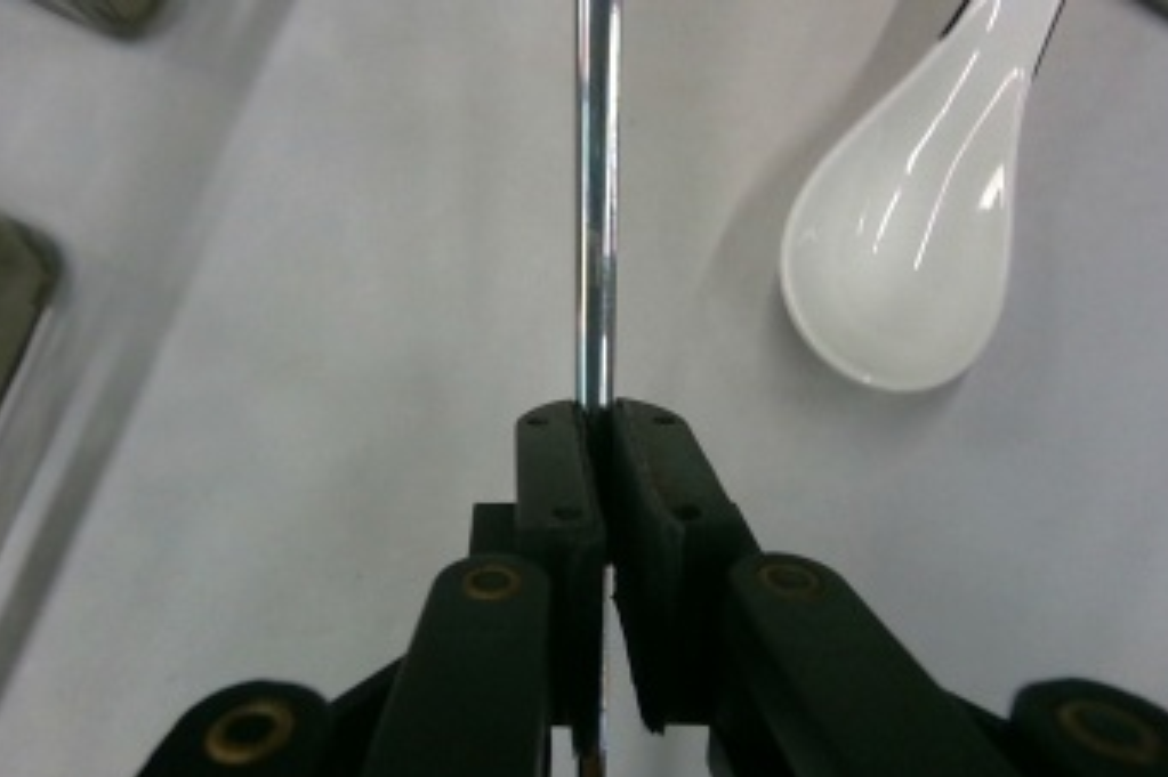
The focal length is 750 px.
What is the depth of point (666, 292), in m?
0.151
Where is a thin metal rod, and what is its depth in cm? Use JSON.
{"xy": [601, 172], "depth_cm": 8.7}
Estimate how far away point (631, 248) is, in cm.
15.2
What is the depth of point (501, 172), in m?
0.154
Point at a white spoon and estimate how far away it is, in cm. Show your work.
Pixel: (899, 227)
Edge pixels: (819, 165), (1011, 202)
Size in the image = √((1011 − 819)² + (202 − 165)²) = 196 px
Actual size ≈ 3.6 cm
Depth = focal length × actual size ÷ size in the image = 750 × 3.6 ÷ 196 = 13.8 cm
